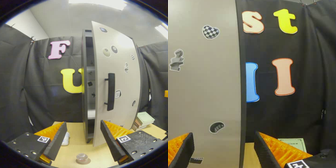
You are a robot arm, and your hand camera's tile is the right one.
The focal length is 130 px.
Q: the door near (x=183, y=79) further from lens than the point at (x=303, y=40)
A: no
Q: How do the point at (x=192, y=62) and the point at (x=281, y=28) compare, which is closer to the camera?
A: the point at (x=192, y=62)
Q: Estimate the true distance between the door near (x=183, y=79) and the point at (x=316, y=145).
A: around 110.1 cm
